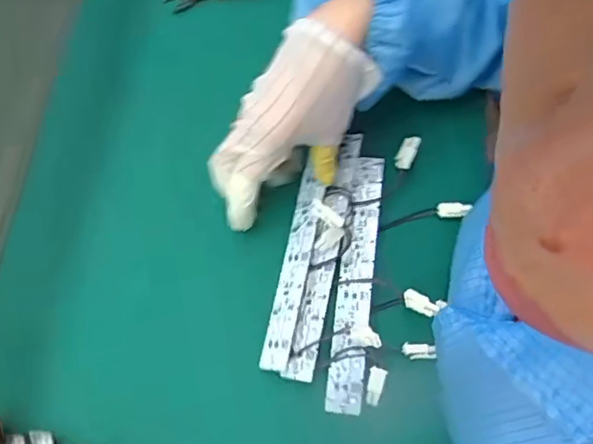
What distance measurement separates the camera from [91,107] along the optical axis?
1.593 feet

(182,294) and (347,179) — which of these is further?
(182,294)

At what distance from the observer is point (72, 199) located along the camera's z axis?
0.482 meters

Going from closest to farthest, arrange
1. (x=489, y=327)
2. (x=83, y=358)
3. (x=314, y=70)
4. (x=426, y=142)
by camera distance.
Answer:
(x=489, y=327) < (x=314, y=70) < (x=426, y=142) < (x=83, y=358)

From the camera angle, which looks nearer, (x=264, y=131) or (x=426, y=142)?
(x=264, y=131)

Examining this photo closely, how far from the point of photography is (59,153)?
0.473 meters

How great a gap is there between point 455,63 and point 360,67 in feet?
0.335

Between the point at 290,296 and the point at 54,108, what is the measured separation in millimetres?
259

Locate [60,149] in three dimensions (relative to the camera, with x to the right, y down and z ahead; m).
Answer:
(-0.200, -0.061, 0.473)

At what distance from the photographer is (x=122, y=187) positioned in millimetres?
502

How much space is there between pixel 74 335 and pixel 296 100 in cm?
29.4

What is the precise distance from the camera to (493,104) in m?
0.448

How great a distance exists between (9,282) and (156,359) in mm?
143

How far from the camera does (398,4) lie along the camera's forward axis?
1.161ft

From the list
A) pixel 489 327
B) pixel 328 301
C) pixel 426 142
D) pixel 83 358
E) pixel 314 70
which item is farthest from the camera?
pixel 83 358

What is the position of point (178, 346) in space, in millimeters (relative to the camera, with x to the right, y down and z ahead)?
(-110, 116, 522)

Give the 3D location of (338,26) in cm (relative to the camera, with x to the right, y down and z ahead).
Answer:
(2.7, -12.5, 35.7)

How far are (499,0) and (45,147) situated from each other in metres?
0.375

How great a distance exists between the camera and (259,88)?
38.5 cm

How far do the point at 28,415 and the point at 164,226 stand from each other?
193 millimetres

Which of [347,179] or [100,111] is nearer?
[347,179]

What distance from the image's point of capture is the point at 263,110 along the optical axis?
1.218 feet

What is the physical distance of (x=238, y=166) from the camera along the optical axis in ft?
1.245
